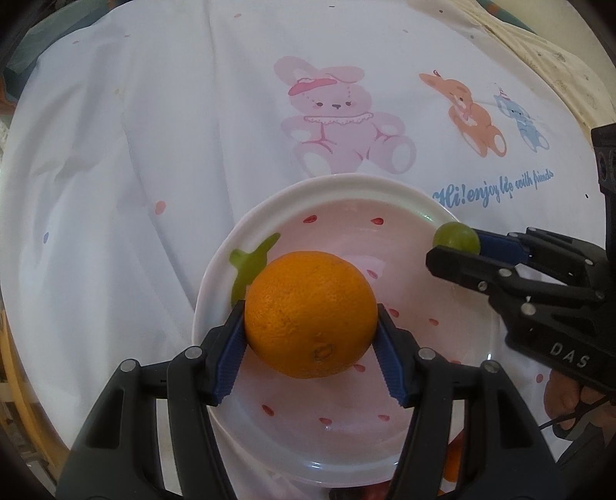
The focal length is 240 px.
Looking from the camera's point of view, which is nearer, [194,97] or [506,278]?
[506,278]

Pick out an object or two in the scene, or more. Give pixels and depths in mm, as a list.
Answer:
- orange [311,314]: 82 mm
- green fruit [454,235]: 119 mm
- plate [335,187]: 146 mm

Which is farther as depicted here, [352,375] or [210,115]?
[210,115]

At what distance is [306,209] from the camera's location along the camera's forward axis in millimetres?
144

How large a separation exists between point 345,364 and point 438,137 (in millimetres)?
211

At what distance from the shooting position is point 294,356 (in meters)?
0.084

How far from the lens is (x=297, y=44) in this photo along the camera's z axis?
20.1 centimetres

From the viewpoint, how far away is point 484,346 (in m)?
0.127

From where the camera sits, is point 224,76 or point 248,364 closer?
point 248,364

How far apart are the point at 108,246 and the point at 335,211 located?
0.154 meters

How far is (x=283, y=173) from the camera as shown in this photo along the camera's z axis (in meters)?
0.160

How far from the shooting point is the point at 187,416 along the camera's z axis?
0.044m

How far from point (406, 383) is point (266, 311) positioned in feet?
0.183

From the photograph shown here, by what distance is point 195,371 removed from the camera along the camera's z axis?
63 mm

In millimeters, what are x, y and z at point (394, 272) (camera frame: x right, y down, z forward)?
(58, 17, 155)

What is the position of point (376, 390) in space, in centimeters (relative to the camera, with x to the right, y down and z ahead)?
(4.4, 9.3, 12.9)

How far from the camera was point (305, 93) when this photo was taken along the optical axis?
0.606 ft

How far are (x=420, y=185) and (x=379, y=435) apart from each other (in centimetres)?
18.8
